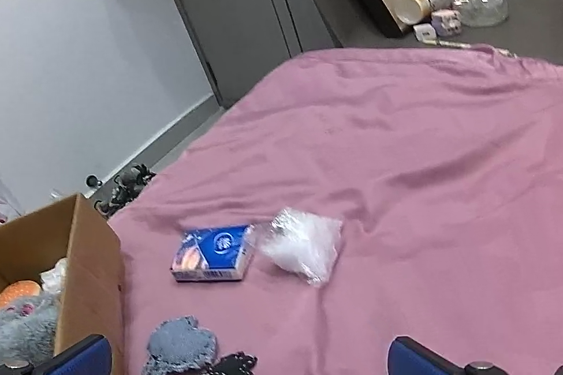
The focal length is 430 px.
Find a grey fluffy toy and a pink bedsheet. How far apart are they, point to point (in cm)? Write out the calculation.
Grey fluffy toy: at (176, 348), depth ~ 33.2 cm
Pink bedsheet: at (517, 207), depth ~ 31.2 cm
Gap across the image ~ 30.4 cm
Depth gap = 33.2 - 31.2 = 2.0 cm
Straight-line distance = sqrt(gap across the image**2 + depth gap**2) = sqrt(30.4**2 + 2.0**2) = 30.5 cm
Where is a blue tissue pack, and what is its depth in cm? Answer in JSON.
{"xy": [212, 254], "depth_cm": 39.1}
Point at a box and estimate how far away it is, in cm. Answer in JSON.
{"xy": [26, 246], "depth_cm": 42.1}
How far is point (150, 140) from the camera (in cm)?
161.7
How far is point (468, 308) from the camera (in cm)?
26.7
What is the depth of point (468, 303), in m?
0.271
